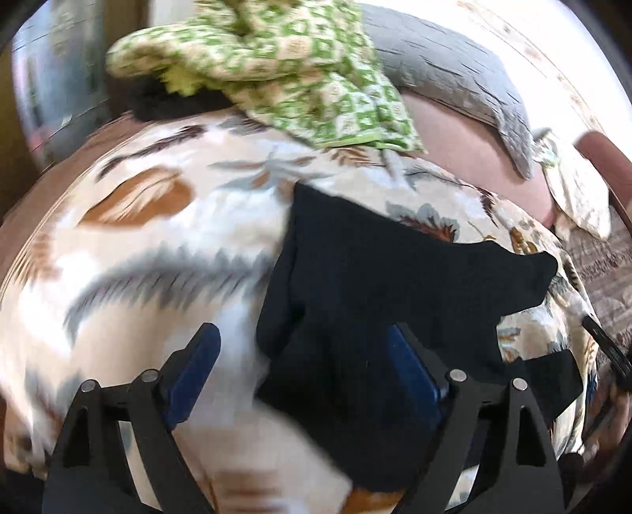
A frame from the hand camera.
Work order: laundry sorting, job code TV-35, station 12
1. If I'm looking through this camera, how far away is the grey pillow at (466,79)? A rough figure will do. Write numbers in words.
three hundred thirty-four millimetres
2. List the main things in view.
Black garment, leaf-print bedding, green-and-white cloth, grey pillow, pink cushion, black-and-blue gripper jaws
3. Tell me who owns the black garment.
I can't tell who owns it from the photo.
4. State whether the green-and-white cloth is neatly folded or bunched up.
Bunched up
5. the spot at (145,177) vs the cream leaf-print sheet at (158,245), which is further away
the spot at (145,177)
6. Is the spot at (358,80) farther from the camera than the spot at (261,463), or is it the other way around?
the spot at (358,80)
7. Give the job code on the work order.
TV-35
